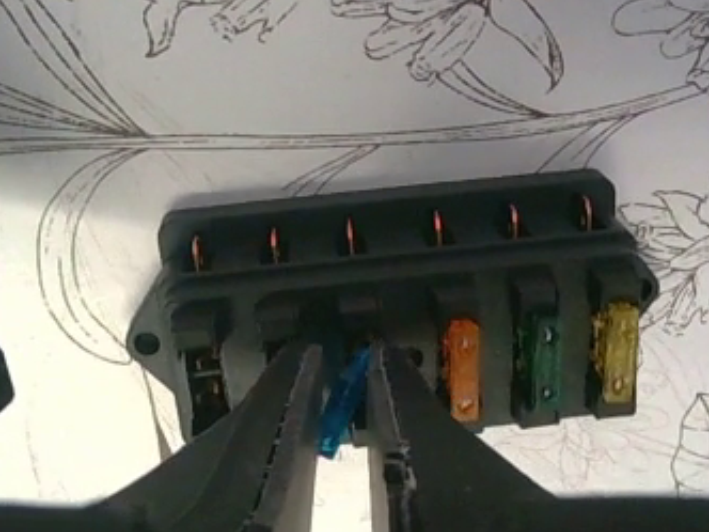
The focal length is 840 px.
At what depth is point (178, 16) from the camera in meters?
0.161

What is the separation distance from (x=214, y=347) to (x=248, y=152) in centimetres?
4.2

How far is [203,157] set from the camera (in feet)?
0.563

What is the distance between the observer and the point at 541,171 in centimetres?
17.8

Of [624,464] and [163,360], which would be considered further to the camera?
[624,464]

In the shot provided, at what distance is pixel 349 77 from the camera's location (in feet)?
0.552

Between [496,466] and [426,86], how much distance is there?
98mm

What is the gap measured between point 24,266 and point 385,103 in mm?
83

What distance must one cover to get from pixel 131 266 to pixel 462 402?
7.5cm

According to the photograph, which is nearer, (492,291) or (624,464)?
(492,291)

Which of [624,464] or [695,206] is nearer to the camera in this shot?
[695,206]

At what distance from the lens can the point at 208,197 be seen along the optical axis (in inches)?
6.88

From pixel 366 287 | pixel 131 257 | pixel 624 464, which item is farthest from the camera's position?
pixel 624 464

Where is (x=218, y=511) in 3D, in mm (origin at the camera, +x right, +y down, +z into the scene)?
(-12, 22, 76)

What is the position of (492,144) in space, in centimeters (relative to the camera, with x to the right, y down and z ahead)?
(2.9, -2.5, 17.6)

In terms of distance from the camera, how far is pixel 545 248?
0.524 feet

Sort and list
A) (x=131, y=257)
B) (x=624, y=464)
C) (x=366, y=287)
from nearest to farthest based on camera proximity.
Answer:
(x=366, y=287) < (x=131, y=257) < (x=624, y=464)

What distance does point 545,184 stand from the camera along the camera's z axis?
170 mm

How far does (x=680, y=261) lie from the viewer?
0.619 ft

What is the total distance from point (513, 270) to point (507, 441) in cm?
6.2

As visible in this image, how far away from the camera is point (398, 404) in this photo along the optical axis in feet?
0.363

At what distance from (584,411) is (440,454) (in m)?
0.080

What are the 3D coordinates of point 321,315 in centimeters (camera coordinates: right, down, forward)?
(-0.6, 0.9, 15.7)
